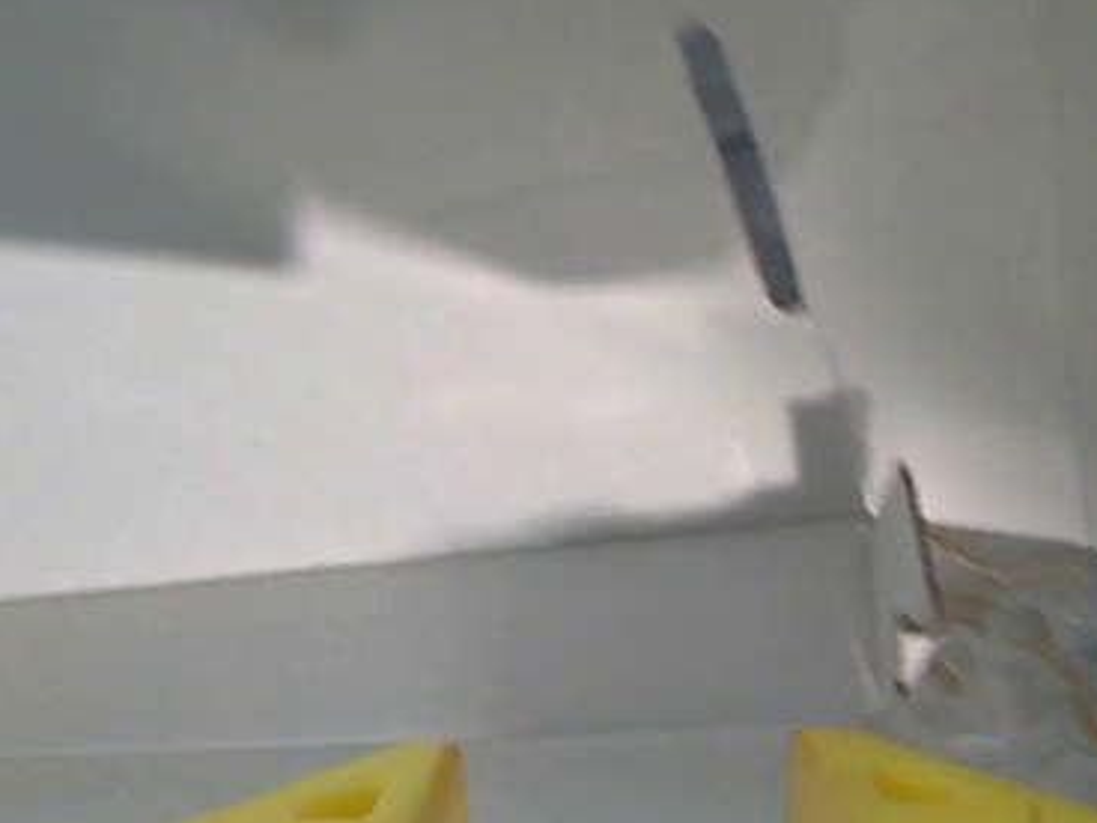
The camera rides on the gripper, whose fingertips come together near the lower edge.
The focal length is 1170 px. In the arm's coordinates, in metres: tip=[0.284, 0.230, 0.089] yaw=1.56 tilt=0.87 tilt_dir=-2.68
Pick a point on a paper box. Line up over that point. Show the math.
Paper box: at (248, 314)
Where the gripper would land: (887, 762)
Gap right in the image: about -0.061 m
Gap up in the image: about 0.056 m
Image right, in the arm's axes = (cos(yaw), sin(yaw)) = (cos(1.56), sin(1.56)) = (0.011, 1.000)
Image up, in the arm's axes = (-sin(yaw), cos(yaw)) = (-1.000, 0.011)
Move = gap right * image right + gap up * image up = -0.061 * (0.011, 1.000) + 0.056 * (-1.000, 0.011) = (-0.057, -0.060) m
Goal = tip + move = (0.284, 0.230) + (-0.057, -0.060) = (0.227, 0.170) m
Distance to move = sqrt((-0.057)^2 + (-0.060)^2) = 0.083 m
Already lined up (within 0.02 m)? 0.083 >= 0.02, so no
